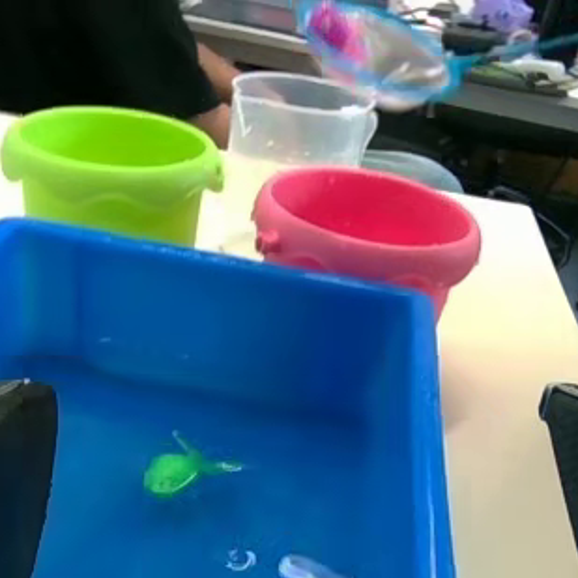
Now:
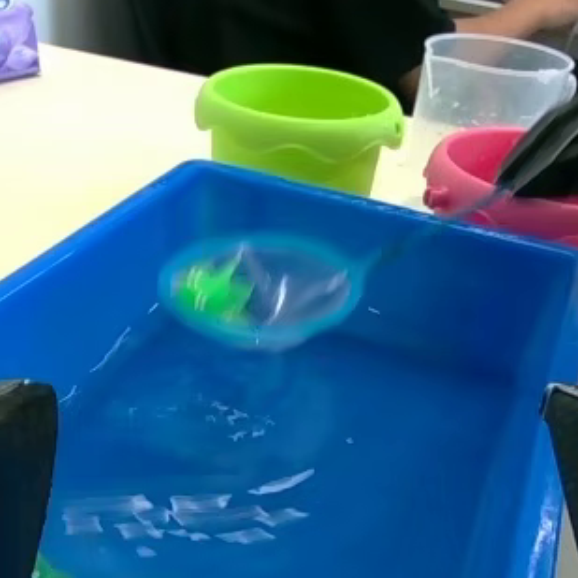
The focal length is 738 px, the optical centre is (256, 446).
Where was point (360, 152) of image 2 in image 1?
[183, 199]
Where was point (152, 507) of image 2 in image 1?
out of view
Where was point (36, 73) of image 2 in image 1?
out of view
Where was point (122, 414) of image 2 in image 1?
out of view
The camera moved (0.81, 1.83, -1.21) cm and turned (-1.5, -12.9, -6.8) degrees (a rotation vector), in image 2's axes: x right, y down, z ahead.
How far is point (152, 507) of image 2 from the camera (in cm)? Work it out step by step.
In image 1: out of view, so can't triangulate
Depth ~ 26.5 cm
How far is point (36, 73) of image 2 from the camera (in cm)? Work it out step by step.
In image 1: out of view, so can't triangulate
Depth ~ 71.0 cm
